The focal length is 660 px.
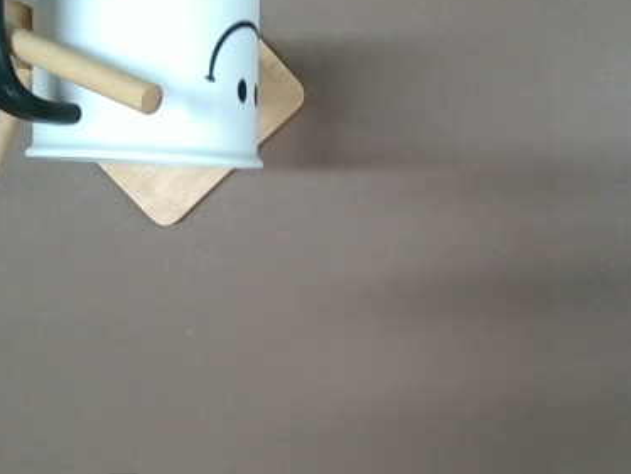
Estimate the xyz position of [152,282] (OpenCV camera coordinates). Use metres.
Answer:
(-0.134, 0.038, 0.555)

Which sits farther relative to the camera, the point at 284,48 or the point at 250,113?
the point at 284,48

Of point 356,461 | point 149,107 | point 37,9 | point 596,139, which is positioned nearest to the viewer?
point 149,107

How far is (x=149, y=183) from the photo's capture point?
534mm

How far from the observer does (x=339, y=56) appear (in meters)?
0.525

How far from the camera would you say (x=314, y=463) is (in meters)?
0.568

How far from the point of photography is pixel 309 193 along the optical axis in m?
0.539

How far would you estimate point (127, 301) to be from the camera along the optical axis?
558 millimetres

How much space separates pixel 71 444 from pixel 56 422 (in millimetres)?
23

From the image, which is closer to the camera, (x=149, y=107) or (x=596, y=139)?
(x=149, y=107)

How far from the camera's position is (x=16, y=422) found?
57.6 cm

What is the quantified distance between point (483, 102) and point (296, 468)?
35.0 cm

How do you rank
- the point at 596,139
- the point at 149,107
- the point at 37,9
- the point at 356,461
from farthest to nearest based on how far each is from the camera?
the point at 356,461 > the point at 596,139 > the point at 37,9 > the point at 149,107

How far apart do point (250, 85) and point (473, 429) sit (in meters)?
0.409

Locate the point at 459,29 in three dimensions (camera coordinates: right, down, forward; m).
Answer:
(0.115, -0.165, 0.517)

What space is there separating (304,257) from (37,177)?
0.732 ft

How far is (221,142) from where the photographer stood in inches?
9.73

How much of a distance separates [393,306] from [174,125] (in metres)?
0.346

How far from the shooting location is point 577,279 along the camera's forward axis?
536 mm

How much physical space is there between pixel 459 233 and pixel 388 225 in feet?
0.195

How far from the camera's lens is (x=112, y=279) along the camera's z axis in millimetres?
557

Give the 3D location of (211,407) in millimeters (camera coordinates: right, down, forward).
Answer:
(-88, 147, 566)

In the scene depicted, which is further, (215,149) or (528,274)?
(528,274)
